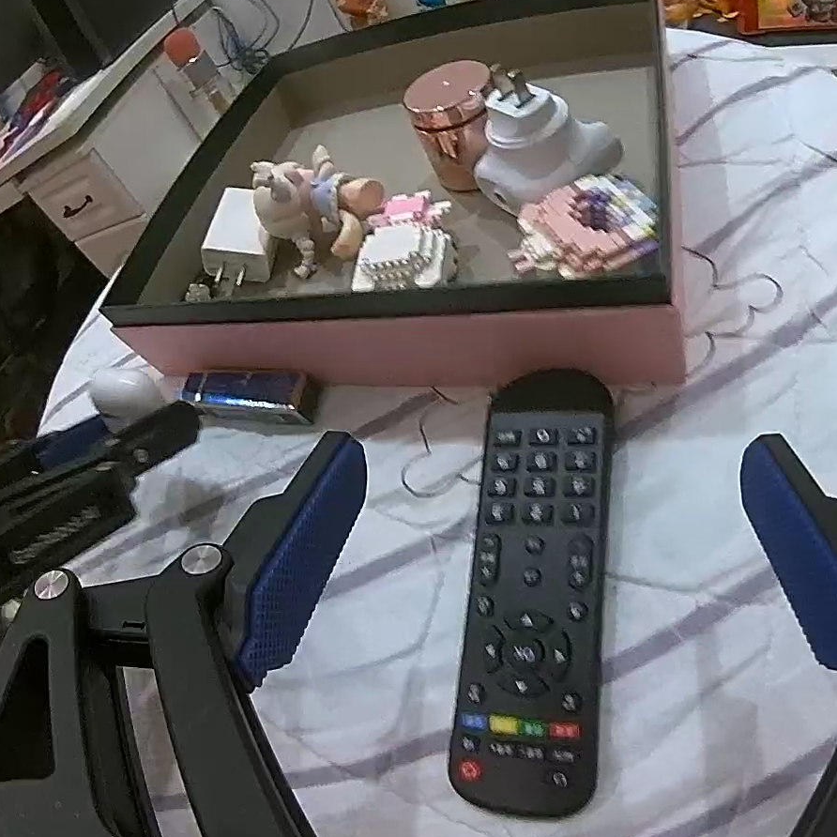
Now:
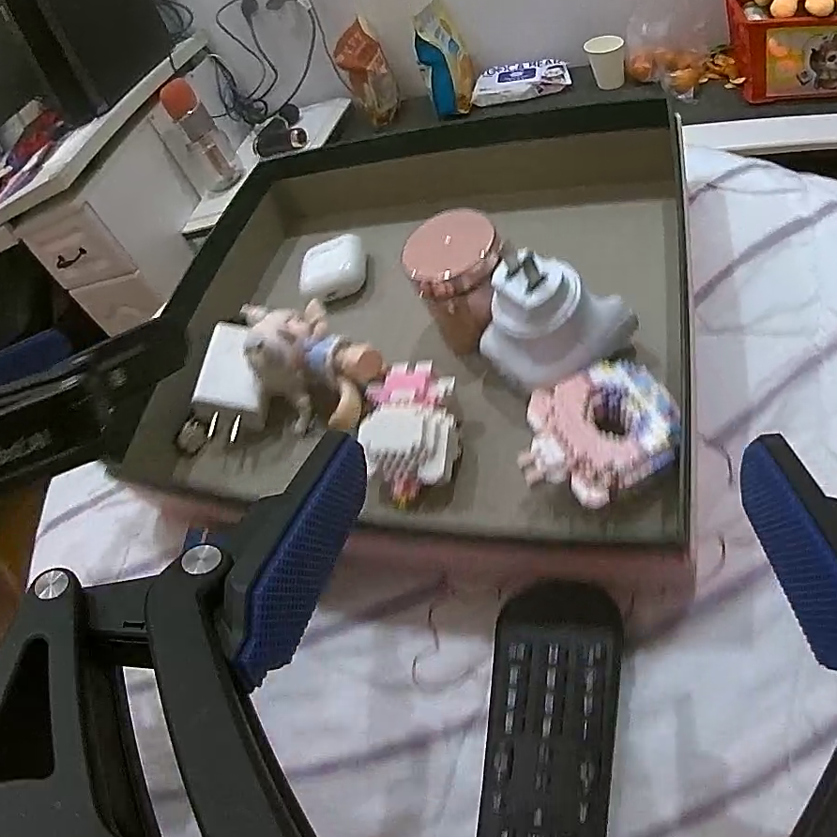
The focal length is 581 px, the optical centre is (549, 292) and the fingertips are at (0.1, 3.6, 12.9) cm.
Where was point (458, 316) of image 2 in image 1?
[455, 159]
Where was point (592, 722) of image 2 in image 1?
[583, 506]
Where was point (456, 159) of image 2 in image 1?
[449, 40]
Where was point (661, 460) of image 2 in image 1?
[645, 248]
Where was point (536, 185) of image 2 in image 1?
[526, 60]
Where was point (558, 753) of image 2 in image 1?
[549, 544]
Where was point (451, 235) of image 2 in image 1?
[449, 80]
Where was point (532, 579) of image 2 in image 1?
[522, 369]
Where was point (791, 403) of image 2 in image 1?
[771, 214]
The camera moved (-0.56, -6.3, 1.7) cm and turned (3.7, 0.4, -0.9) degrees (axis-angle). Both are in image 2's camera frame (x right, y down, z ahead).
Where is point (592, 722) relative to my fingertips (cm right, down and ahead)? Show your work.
Match in image 1: (583, 506)
Lens distortion: too large to triangulate
Depth ≈ 15.1 cm
Right of the camera ≈ 1.4 cm
Down from the camera ≈ 14.1 cm
From the fingertips = (right, down, depth) - fingertips = (1.4, 14.1, 15.1) - (0.1, 3.6, 12.9) = (1.3, 10.5, 2.2) cm
Would closing now pinch that exact spot? no
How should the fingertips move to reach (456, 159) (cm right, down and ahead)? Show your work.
Match in image 1: (449, 40)
Lens distortion: too large to triangulate
Depth ≈ 34.4 cm
Right of the camera ≈ -5.7 cm
Down from the camera ≈ -8.1 cm
From the fingertips = (right, down, depth) - fingertips = (-5.7, -8.1, 34.4) - (0.1, 3.6, 12.9) = (-5.8, -11.7, 21.5) cm
Would closing now pinch that exact spot? no
